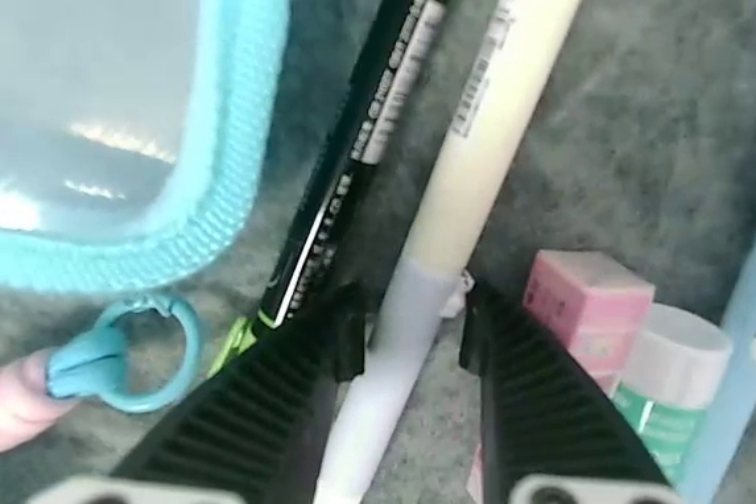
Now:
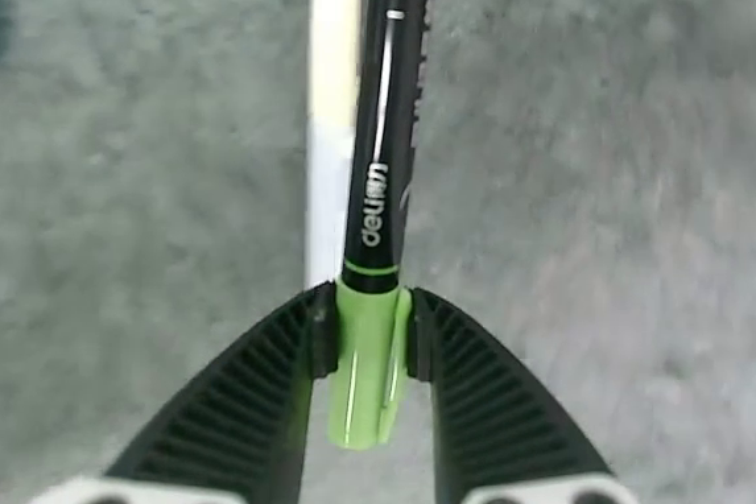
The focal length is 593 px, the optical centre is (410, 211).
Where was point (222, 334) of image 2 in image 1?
out of view
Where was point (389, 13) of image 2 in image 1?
moved
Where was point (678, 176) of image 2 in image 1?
out of view
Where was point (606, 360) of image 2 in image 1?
out of view
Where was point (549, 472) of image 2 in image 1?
on the gripper
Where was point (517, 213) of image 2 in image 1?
out of view
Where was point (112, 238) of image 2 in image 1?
out of view
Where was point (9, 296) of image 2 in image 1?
out of view
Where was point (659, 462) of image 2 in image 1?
out of view
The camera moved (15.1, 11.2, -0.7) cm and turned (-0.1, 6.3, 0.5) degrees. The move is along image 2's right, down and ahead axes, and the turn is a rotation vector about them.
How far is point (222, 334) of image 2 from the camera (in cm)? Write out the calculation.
Match in image 1: out of view, so can't triangulate
Depth ≈ 18.7 cm
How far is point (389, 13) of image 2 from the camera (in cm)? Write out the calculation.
Match in image 1: it moved, so can't triangulate
Depth ≈ 10.5 cm
